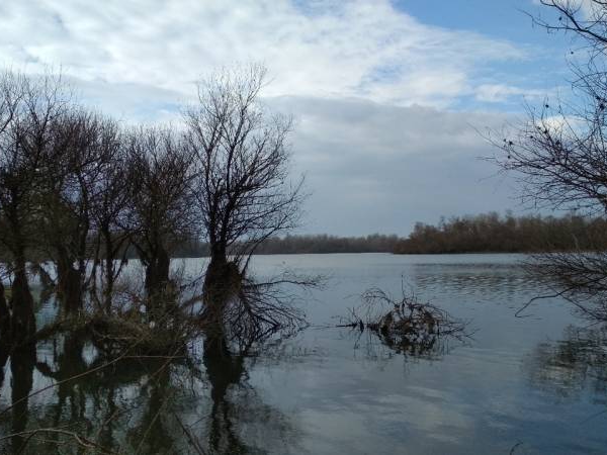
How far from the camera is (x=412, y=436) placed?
9910 millimetres

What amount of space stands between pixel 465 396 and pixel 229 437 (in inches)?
213

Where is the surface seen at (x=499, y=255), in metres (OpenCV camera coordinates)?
(24.41, 3.47, 72.19)

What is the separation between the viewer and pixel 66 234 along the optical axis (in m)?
21.1

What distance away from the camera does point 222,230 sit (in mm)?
20861

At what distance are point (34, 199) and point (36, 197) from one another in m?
0.11

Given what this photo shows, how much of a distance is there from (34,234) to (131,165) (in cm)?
624

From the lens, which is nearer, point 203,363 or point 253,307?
point 203,363

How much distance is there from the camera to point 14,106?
17.9 metres

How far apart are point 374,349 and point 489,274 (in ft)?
88.3

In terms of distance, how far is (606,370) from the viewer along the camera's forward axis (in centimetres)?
1437

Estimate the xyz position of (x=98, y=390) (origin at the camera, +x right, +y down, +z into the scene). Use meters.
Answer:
(-4.76, 3.80, 13.61)

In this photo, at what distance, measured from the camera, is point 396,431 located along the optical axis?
33.6 feet

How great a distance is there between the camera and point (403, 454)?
9.05 m

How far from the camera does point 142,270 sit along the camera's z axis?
80.7 ft

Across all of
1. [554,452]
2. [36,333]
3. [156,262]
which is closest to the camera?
[554,452]

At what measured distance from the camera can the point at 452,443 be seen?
949 cm

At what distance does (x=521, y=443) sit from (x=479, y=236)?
2729 inches

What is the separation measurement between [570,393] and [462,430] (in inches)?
147

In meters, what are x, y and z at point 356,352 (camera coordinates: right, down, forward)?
(1.73, 4.06, 18.90)

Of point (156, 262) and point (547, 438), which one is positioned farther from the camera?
point (156, 262)

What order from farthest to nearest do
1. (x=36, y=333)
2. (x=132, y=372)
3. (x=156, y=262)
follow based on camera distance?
1. (x=156, y=262)
2. (x=36, y=333)
3. (x=132, y=372)

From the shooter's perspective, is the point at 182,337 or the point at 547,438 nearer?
the point at 547,438
